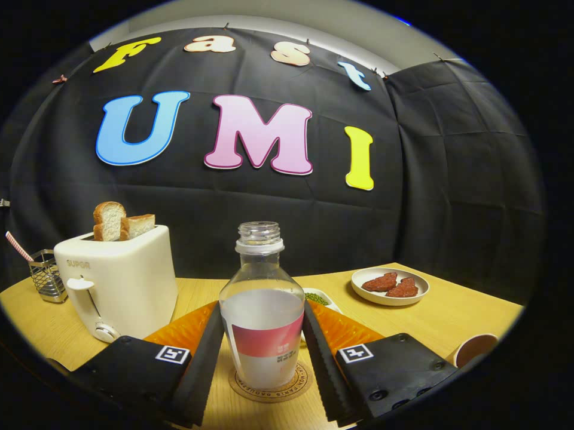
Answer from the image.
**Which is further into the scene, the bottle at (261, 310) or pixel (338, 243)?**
Pixel (338, 243)

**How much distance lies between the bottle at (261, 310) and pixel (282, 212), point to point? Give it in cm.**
About 48.7 cm

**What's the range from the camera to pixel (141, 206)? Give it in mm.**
About 413 mm

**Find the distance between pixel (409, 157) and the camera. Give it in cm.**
About 88.2 cm

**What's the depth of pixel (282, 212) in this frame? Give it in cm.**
About 58.5 cm

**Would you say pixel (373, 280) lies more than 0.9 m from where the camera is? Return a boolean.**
False

